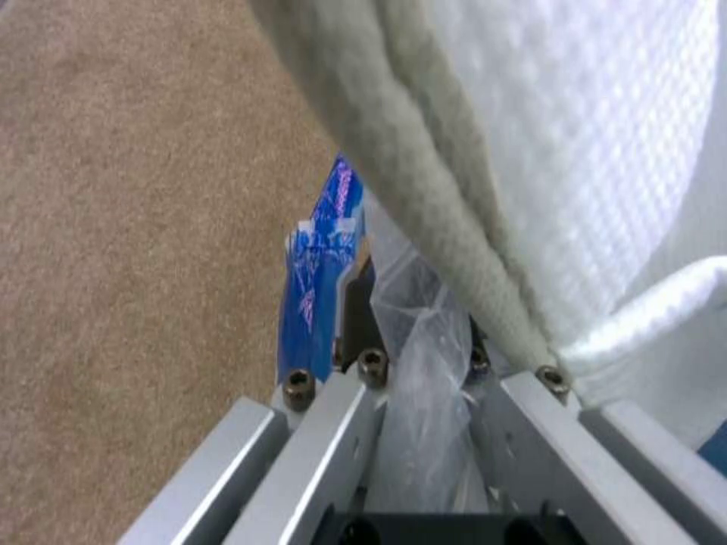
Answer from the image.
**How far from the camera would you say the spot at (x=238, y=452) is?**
Roughly 7.0 cm.

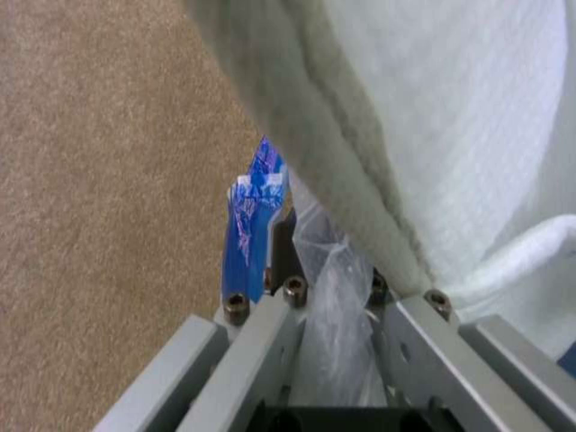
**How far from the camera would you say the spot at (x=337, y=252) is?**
Roughly 10.5 cm.

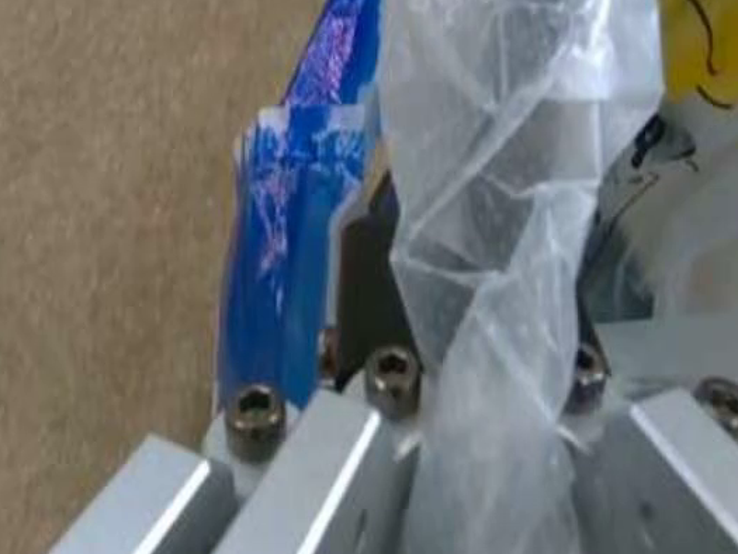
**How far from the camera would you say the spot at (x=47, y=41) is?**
Roughly 40.6 cm.

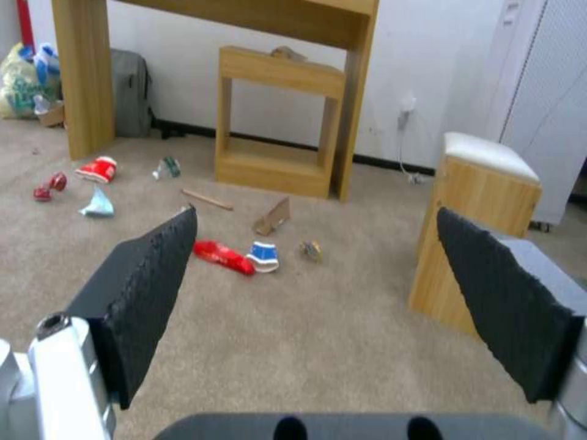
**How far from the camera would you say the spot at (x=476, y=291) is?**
Roughly 10.5 cm.

